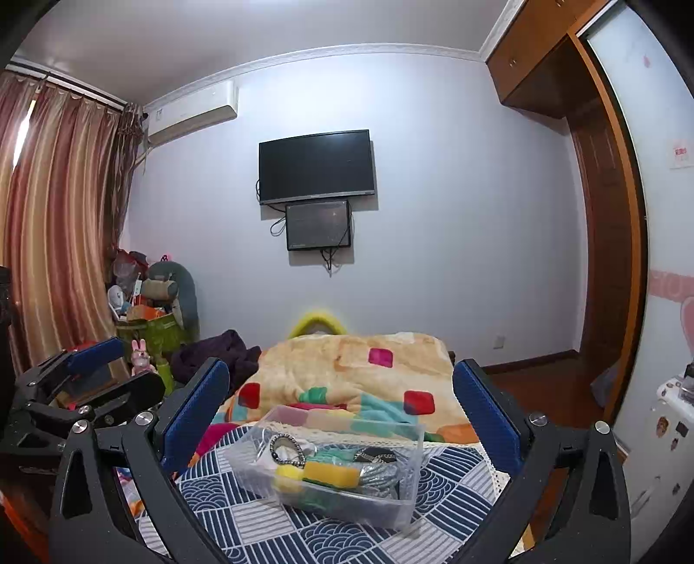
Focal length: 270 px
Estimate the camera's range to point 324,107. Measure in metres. 1.521m
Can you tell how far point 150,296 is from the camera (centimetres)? 158.5cm
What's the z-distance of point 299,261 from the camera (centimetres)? 168.6cm
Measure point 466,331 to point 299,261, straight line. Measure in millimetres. 1205mm
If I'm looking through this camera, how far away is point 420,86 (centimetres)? 143.6cm
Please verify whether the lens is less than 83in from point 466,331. yes
